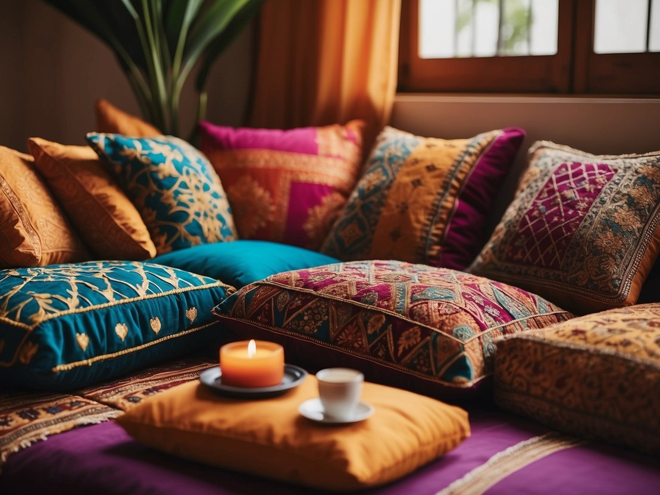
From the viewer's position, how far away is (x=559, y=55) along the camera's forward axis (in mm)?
2180

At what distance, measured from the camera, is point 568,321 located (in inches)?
49.5

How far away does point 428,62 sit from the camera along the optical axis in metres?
2.45

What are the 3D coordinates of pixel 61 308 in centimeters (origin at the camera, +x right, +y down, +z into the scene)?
(-47, 11, 131)

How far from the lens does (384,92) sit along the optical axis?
2.38 m

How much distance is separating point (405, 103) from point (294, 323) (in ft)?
3.87

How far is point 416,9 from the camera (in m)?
2.46

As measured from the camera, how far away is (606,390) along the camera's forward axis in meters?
1.09

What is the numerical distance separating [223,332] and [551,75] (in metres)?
1.25

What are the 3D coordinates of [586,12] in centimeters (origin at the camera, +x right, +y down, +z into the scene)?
(71, -65, 211)

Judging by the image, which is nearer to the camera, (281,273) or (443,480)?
(443,480)

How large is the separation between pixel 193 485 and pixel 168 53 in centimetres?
178

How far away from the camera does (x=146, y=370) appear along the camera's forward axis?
147cm

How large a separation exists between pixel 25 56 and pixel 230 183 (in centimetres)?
141

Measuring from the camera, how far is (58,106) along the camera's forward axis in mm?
3068

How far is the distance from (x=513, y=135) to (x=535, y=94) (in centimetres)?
35

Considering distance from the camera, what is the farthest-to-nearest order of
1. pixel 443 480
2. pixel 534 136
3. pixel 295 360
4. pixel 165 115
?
pixel 165 115 > pixel 534 136 > pixel 295 360 > pixel 443 480

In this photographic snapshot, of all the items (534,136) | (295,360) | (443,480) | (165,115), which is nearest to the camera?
(443,480)

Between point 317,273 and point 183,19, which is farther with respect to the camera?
point 183,19

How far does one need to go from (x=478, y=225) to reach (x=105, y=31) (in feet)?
4.37

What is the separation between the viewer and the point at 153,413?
1.08 meters

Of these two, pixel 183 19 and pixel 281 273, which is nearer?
pixel 281 273

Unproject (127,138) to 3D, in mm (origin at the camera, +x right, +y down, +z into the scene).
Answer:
(-517, -278, 1920)
